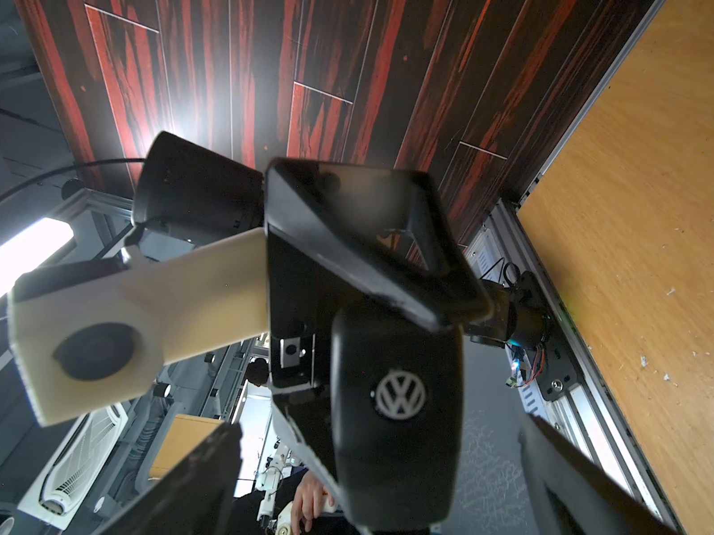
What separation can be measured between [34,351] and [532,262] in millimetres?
596

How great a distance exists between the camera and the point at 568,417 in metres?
0.387

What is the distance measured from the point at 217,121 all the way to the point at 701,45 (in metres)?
0.737

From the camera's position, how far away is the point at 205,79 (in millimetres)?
562

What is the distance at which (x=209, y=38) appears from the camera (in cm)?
52.0

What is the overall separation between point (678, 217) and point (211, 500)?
473 mm

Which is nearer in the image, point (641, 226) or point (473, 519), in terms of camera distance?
point (641, 226)

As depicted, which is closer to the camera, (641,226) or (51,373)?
(51,373)

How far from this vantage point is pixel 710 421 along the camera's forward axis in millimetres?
253

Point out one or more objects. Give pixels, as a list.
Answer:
- car key (397, 416)

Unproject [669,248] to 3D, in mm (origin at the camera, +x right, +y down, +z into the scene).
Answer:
(351, -20, 314)

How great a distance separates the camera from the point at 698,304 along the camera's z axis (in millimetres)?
278

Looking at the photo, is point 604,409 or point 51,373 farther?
point 604,409

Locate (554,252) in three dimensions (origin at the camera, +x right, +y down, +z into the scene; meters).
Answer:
(0.331, -0.024, 0.482)

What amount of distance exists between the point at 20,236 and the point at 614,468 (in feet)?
3.213

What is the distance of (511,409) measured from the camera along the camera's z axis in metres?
0.488

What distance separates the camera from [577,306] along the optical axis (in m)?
0.415

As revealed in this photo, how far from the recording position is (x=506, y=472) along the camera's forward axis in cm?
46.9
